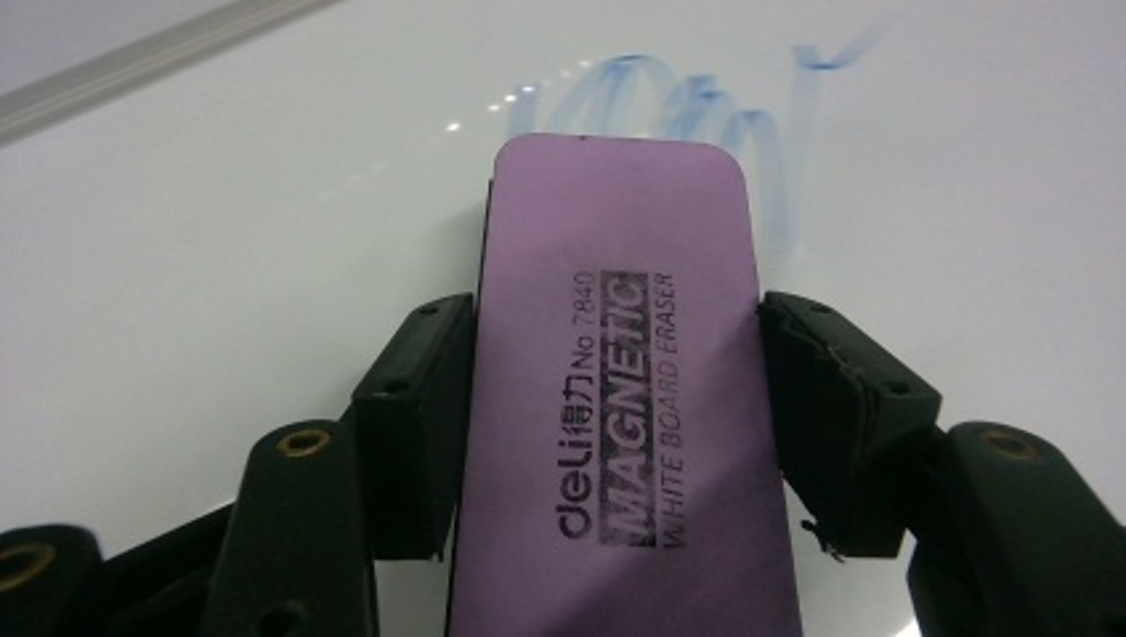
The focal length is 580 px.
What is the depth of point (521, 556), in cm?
7.5
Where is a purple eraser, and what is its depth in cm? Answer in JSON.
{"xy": [622, 534], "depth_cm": 7.6}
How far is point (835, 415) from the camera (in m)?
0.072
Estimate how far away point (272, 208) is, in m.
0.147
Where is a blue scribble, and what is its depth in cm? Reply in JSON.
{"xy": [598, 110], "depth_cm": 16.0}
